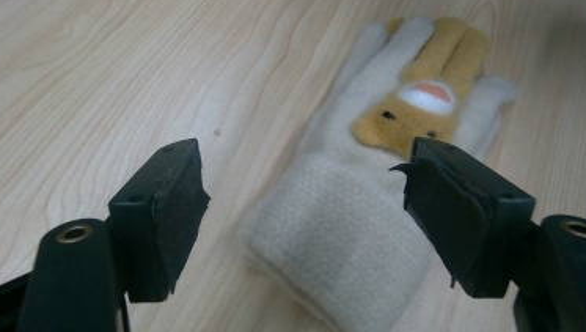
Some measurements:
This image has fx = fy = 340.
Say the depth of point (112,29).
21.6 cm
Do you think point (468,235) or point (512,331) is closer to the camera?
point (468,235)
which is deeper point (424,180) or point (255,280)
point (255,280)
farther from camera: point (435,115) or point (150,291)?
point (435,115)
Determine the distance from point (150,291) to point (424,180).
7.5 cm
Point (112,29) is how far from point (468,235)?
23.3 cm
